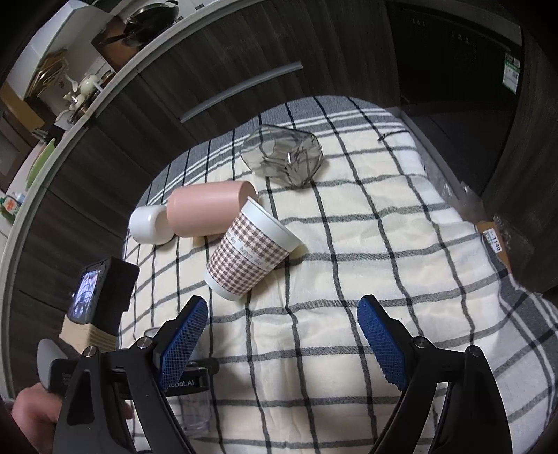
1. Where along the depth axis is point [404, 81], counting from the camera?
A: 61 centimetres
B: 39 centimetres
A
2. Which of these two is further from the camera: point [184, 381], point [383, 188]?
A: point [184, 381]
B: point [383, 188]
B
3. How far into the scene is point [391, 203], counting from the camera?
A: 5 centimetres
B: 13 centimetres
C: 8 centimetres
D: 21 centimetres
D
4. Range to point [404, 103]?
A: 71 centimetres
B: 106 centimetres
A
